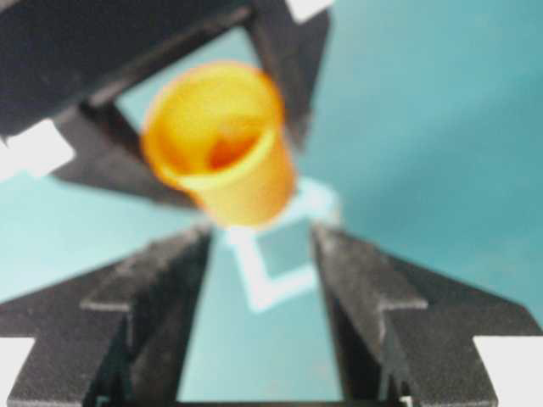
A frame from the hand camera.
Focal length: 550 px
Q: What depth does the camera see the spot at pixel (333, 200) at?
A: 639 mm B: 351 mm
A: B: 351 mm
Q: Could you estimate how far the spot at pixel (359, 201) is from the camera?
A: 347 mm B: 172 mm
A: A: 347 mm
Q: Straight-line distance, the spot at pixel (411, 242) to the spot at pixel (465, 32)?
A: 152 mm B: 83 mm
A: A: 152 mm
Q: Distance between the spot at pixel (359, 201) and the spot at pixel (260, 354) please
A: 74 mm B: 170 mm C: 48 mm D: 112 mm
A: D: 112 mm
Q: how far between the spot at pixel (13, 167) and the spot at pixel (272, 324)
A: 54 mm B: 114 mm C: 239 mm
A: C: 239 mm
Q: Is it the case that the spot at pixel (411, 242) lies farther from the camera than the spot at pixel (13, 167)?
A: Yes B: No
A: B: No
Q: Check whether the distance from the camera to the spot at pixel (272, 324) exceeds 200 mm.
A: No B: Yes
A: B: Yes
